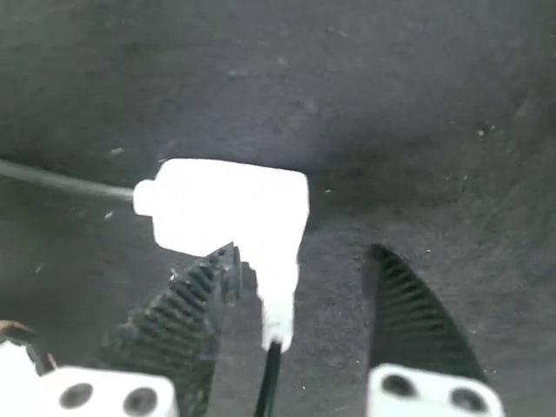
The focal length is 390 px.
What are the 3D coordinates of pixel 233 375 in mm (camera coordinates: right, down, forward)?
(-22, 94, 215)

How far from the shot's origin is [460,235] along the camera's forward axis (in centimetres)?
15.1

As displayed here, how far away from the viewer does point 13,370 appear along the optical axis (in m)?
0.195

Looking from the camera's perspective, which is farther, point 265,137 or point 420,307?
point 265,137

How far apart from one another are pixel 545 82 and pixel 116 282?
173 mm

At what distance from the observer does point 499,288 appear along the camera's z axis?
6.61 inches

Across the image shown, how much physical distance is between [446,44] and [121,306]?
166 mm

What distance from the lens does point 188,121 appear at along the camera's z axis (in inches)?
4.97

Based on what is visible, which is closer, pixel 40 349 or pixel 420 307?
pixel 420 307

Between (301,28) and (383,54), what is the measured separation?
2.5 centimetres

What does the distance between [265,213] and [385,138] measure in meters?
0.046

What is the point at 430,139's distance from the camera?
127mm

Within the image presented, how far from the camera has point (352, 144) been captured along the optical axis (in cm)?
12.9

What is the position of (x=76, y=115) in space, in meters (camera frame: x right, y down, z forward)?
(-0.062, -0.028, 0.126)

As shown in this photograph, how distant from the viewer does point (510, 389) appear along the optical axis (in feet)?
0.700

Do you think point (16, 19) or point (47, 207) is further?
point (47, 207)

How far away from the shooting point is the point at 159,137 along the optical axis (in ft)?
0.426
